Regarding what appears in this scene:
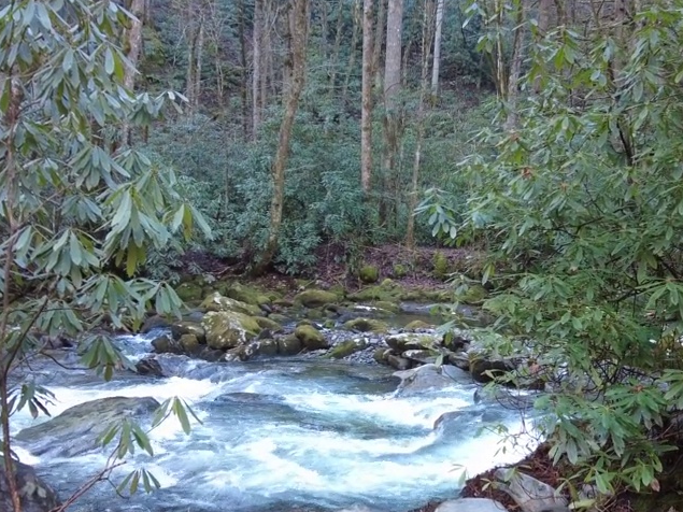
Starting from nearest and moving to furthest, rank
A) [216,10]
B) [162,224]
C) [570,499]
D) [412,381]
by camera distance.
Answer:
[162,224]
[570,499]
[412,381]
[216,10]

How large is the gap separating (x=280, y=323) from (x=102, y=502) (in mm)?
6836

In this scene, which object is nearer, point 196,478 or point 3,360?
point 3,360

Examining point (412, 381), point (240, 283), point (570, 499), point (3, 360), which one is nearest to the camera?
point (3, 360)

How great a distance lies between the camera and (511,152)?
466 cm

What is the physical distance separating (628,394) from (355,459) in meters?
3.81

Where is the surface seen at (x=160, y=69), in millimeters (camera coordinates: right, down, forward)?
(-5666, -5908, 24672)

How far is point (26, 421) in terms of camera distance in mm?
8300

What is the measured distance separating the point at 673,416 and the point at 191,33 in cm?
1996

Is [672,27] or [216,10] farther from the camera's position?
[216,10]

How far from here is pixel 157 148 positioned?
56.1ft

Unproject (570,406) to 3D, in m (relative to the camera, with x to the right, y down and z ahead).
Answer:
(1.26, 0.82, 4.00)

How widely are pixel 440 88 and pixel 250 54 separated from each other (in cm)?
646

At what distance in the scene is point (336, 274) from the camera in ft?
53.3

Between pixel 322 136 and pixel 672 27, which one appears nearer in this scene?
pixel 672 27

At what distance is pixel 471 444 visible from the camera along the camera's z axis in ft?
23.6

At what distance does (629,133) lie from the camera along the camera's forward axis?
4353 millimetres

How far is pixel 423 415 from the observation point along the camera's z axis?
833 centimetres

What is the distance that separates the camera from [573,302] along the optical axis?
4118 mm

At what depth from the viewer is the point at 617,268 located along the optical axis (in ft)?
14.0

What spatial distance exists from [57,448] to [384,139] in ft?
39.9

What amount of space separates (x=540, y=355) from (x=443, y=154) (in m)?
14.7

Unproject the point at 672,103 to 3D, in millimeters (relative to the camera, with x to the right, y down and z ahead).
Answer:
(1842, -846, 4048)
